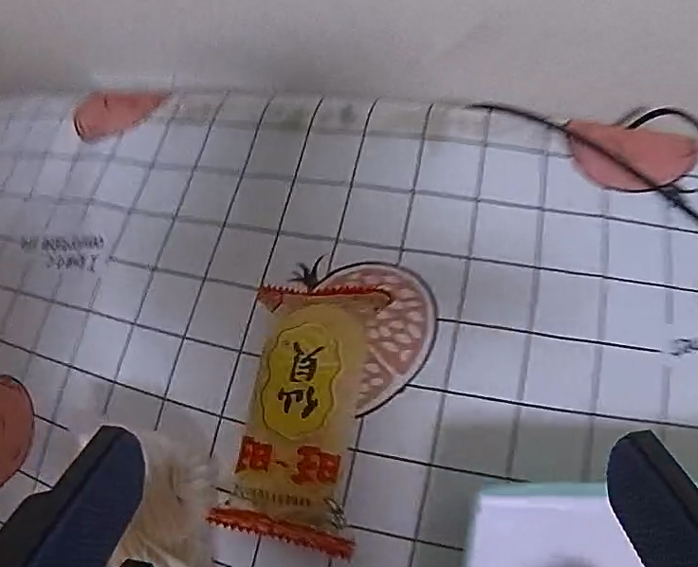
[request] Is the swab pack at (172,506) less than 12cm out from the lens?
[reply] No
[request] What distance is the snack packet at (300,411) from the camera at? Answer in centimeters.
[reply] 20.2cm
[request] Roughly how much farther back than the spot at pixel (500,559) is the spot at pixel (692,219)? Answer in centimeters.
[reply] 4.1cm
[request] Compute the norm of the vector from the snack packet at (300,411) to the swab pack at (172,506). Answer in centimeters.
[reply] 6.1cm
